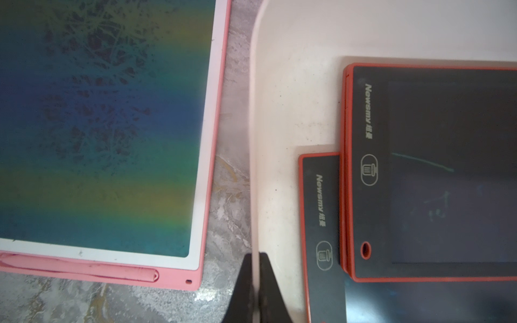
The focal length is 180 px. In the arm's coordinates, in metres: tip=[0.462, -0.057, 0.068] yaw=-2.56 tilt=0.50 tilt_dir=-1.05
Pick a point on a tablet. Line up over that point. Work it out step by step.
Tablet: at (428, 176)
Going straight down, the gripper lands at: (254, 228)
Error right in the image ≈ 0.128 m
Error up in the image ≈ 0.039 m
Image right, in the arm's axes = (cos(yaw), sin(yaw)) = (cos(-2.56), sin(-2.56)) = (-0.836, -0.549)
Image up, in the arm's axes = (-sin(yaw), cos(yaw)) = (0.549, -0.836)
Move = error right × image right + error up × image up = 0.128 × (-0.836, -0.549) + 0.039 × (0.549, -0.836) = (-0.086, -0.103) m
Goal = tip + move = (0.462, -0.057) + (-0.086, -0.103) = (0.376, -0.160) m
Length of the move = √((-0.086)² + (-0.103)²) = 0.134 m
Lined up before moving (within 0.02 m)? 0.134 ≥ 0.02, so no
